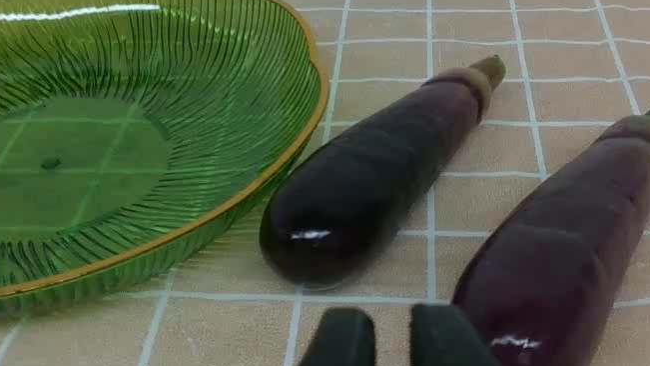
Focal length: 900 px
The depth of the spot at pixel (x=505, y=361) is 0.245 meters.
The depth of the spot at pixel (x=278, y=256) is 0.291 meters.
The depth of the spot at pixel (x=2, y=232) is 0.345 meters.
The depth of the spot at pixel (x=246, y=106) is 0.398 meters.
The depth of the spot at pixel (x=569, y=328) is 0.249 meters.
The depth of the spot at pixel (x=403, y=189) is 0.315 meters.
